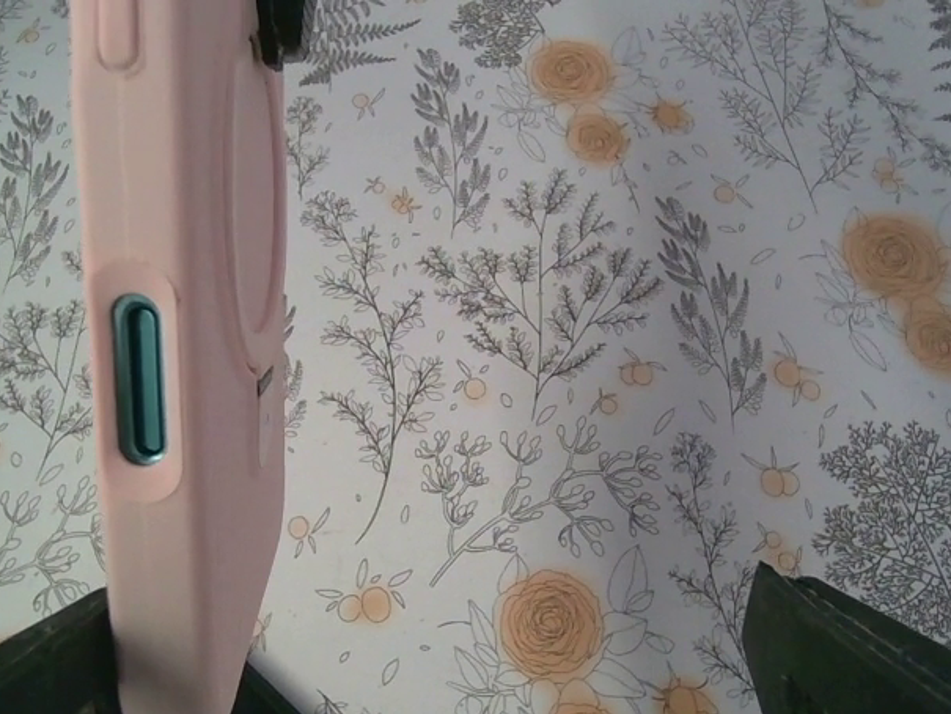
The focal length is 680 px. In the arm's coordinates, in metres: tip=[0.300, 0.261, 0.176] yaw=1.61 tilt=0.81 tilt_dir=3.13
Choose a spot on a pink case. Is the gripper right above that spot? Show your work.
Pink case: pixel (178, 95)
Where the gripper would land: (447, 636)
Error right in the picture ≈ -0.030 m
Error up in the picture ≈ 0.048 m
Picture right, in the arm's axes = (cos(yaw), sin(yaw)) = (cos(1.61), sin(1.61)) = (-0.039, 0.999)
Picture up, in the arm's axes = (-sin(yaw), cos(yaw)) = (-0.999, -0.039)
Move = error right * picture right + error up * picture up = -0.030 * (-0.039, 0.999) + 0.048 * (-0.999, -0.039) = (-0.047, -0.032) m
Target = tip + move = (0.300, 0.261) + (-0.047, -0.032) = (0.253, 0.229) m
Length of the move = sqrt((-0.047)^2 + (-0.032)^2) = 0.057 m
Lined up (within 0.02 m)? 0.057 >= 0.02, so no
